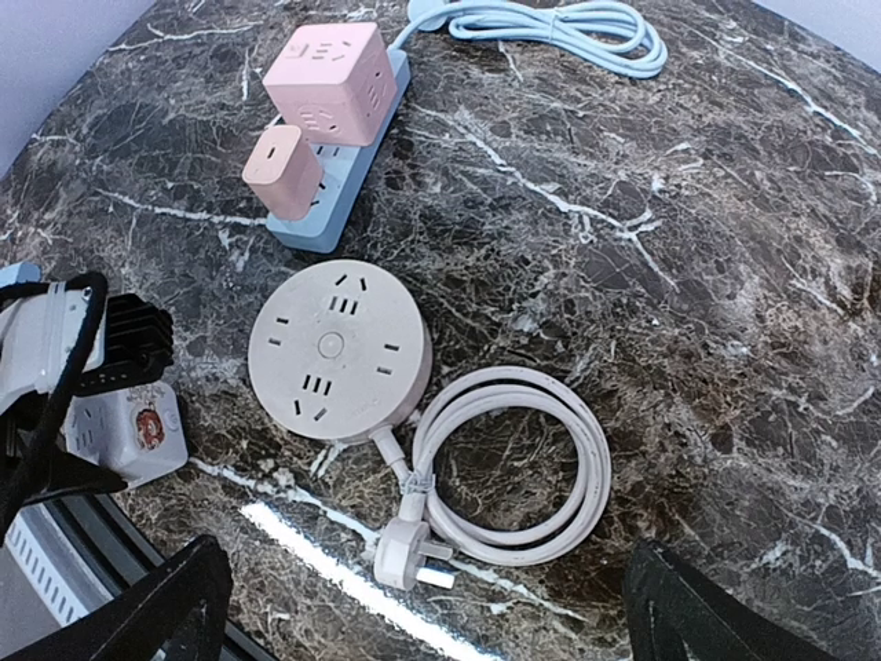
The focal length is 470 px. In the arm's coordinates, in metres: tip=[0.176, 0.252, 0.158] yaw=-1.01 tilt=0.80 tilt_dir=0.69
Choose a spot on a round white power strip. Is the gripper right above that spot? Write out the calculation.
Round white power strip: pixel (340, 349)
Where the gripper would land: (466, 527)
Error right in the picture ≈ -0.063 m
Error up in the picture ≈ 0.092 m
Picture right, in the arm's axes = (cos(yaw), sin(yaw)) = (cos(-1.01), sin(-1.01)) = (0.532, -0.847)
Picture up, in the arm's axes = (-sin(yaw), cos(yaw)) = (0.847, 0.532)
Move = error right × picture right + error up × picture up = -0.063 × (0.532, -0.847) + 0.092 × (0.847, 0.532) = (0.044, 0.102) m
Target = tip + move = (0.176, 0.252) + (0.044, 0.102) = (0.220, 0.354) m
Distance to move = √(0.044² + 0.102²) = 0.111 m
Lined up (within 0.02 m)? 0.111 ≥ 0.02, so no
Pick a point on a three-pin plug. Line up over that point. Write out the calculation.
Three-pin plug: pixel (409, 558)
Where the gripper would land: (466, 527)
Error right in the picture ≈ -0.026 m
Error up in the picture ≈ -0.013 m
Picture right, in the arm's axes = (cos(yaw), sin(yaw)) = (cos(-1.01), sin(-1.01)) = (0.532, -0.847)
Picture up, in the arm's axes = (-sin(yaw), cos(yaw)) = (0.847, 0.532)
Move = error right × picture right + error up × picture up = -0.026 × (0.532, -0.847) + (-0.013) × (0.847, 0.532) = (-0.025, 0.015) m
Target = tip + move = (0.176, 0.252) + (-0.025, 0.015) = (0.151, 0.267) m
Distance to move = √((-0.025)² + 0.015²) = 0.029 m
Lined up to begin with (within 0.02 m)? 0.029 ≥ 0.02, so no
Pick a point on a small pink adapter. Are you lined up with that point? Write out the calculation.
Small pink adapter: pixel (282, 172)
Where the gripper would land: (466, 527)
Error right in the picture ≈ -0.091 m
Error up in the picture ≈ 0.180 m
Picture right, in the arm's axes = (cos(yaw), sin(yaw)) = (cos(-1.01), sin(-1.01)) = (0.532, -0.847)
Picture up, in the arm's axes = (-sin(yaw), cos(yaw)) = (0.847, 0.532)
Move = error right × picture right + error up × picture up = -0.091 × (0.532, -0.847) + 0.180 × (0.847, 0.532) = (0.104, 0.173) m
Target = tip + move = (0.176, 0.252) + (0.104, 0.173) = (0.280, 0.425) m
Distance to move = √(0.104² + 0.173²) = 0.202 m
Lined up (within 0.02 m)? 0.202 ≥ 0.02, so no
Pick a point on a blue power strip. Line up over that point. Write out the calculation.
Blue power strip: pixel (335, 193)
Where the gripper would land: (466, 527)
Error right in the picture ≈ -0.075 m
Error up in the picture ≈ 0.193 m
Picture right, in the arm's axes = (cos(yaw), sin(yaw)) = (cos(-1.01), sin(-1.01)) = (0.532, -0.847)
Picture up, in the arm's axes = (-sin(yaw), cos(yaw)) = (0.847, 0.532)
Move = error right × picture right + error up × picture up = -0.075 × (0.532, -0.847) + 0.193 × (0.847, 0.532) = (0.124, 0.166) m
Target = tip + move = (0.176, 0.252) + (0.124, 0.166) = (0.300, 0.418) m
Distance to move = √(0.124² + 0.166²) = 0.207 m
Lined up to begin with (within 0.02 m)? 0.207 ≥ 0.02, so no
